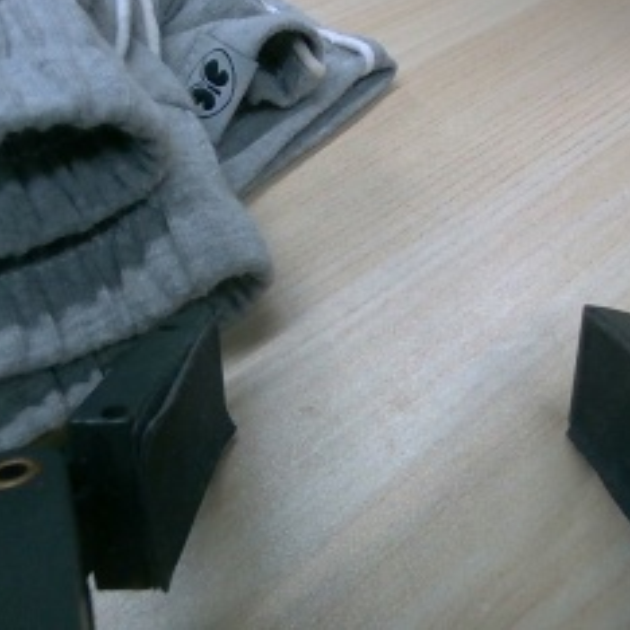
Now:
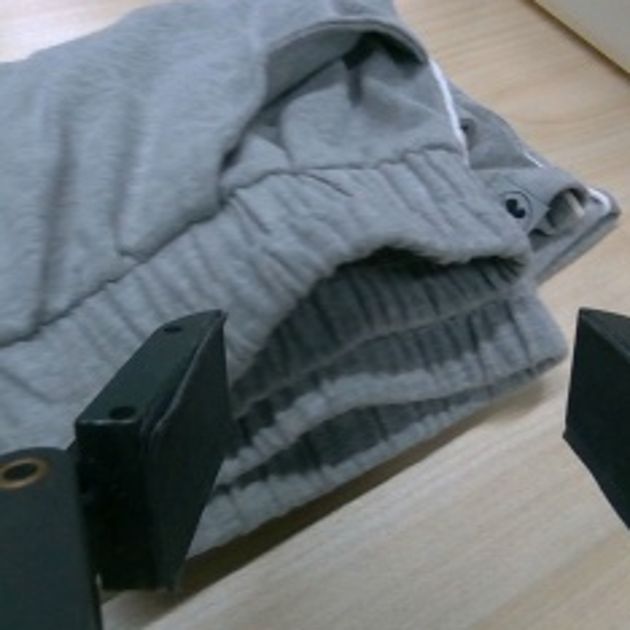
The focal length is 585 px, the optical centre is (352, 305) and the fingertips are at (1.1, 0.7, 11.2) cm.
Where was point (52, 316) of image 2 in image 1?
out of view
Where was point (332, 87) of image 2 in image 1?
out of view
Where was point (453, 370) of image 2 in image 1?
[82, 318]
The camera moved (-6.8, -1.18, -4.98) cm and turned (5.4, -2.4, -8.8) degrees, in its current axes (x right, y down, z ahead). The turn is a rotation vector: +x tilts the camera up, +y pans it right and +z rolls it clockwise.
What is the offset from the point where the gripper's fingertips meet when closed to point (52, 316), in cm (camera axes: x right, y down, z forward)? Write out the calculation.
Match in image 1: out of view, so can't triangulate
Estimated depth: about 12.7 cm
Right of the camera = (x - centre x) * depth / focal length = (52 - 352) * 12.7 / 585 = -6.5 cm
Down from the camera = (y - centre y) * depth / focal length = (316 - 305) * 12.7 / 585 = 0.2 cm
Offset = (right, down, depth) - fingertips = (-6.5, 0.2, 12.7) - (1.1, 0.7, 11.2) = (-7.6, -0.5, 1.5) cm
Is that point where the fingertips would close? no
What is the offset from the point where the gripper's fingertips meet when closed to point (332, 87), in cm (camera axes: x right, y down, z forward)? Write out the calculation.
Match in image 1: out of view, so can't triangulate
Estimated depth: about 19.4 cm
Right of the camera = (x - centre x) * depth / focal length = (332 - 352) * 19.4 / 585 = -0.7 cm
Down from the camera = (y - centre y) * depth / focal length = (87 - 305) * 19.4 / 585 = -7.2 cm
Offset = (right, down, depth) - fingertips = (-0.7, -7.2, 19.4) - (1.1, 0.7, 11.2) = (-1.8, -7.9, 8.2) cm
Is that point where the fingertips would close? no
